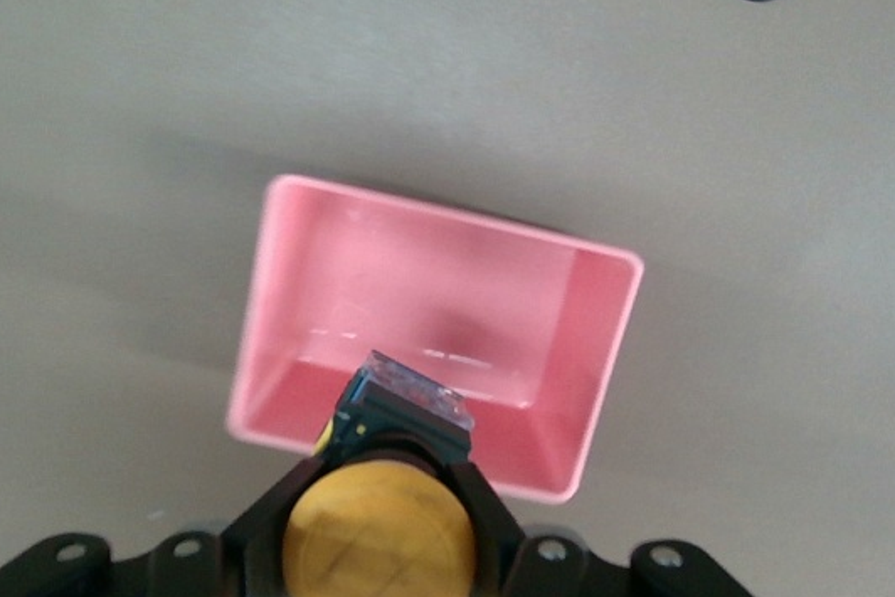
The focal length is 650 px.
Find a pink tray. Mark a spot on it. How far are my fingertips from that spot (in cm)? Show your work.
Where the fingertips would meet: pixel (392, 495), depth ≈ 16.4 cm
Pink tray: pixel (503, 310), depth ≈ 32.4 cm
Ahead = object depth - fingertip depth = 32.4 - 16.4 = 16.0 cm
Right of the fingertips ≈ 4.5 cm
Down from the fingertips ≈ -3.4 cm
Total distance = √(ahead² + right² + down²) = √(16.0² + 4.5² + (-3.4)²) = 17.0 cm
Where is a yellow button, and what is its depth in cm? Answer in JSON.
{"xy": [381, 542], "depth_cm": 12.6}
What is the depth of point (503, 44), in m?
0.30
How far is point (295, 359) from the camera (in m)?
0.32
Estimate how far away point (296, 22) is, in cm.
29.6
